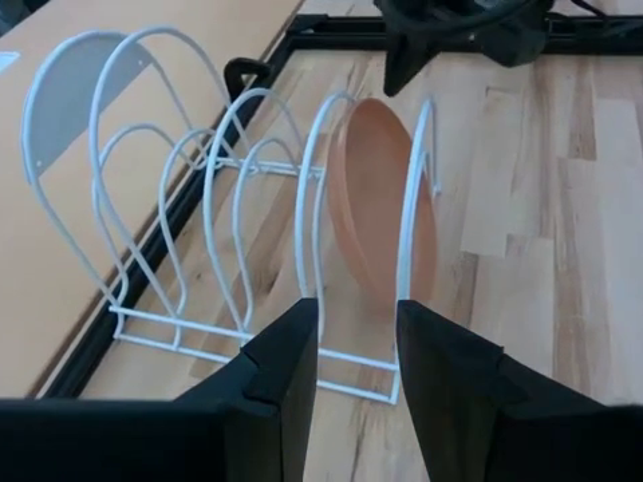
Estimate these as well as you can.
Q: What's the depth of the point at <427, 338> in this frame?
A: ~8.2 centimeters.
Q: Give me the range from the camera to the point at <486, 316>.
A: ~39.8 centimeters.
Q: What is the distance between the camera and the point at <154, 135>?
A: ~66.3 centimeters.
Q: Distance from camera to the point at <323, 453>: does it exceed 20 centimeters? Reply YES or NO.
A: YES.
